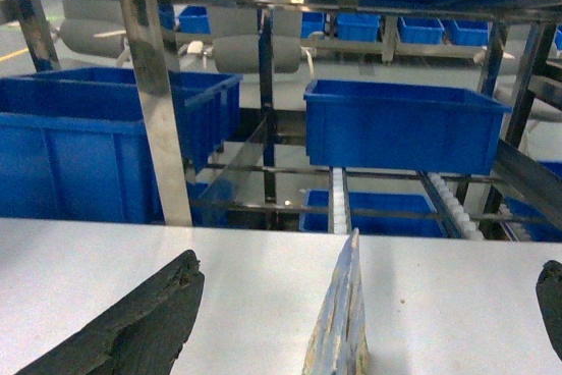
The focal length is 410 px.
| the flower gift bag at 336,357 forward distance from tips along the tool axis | 69 mm. |
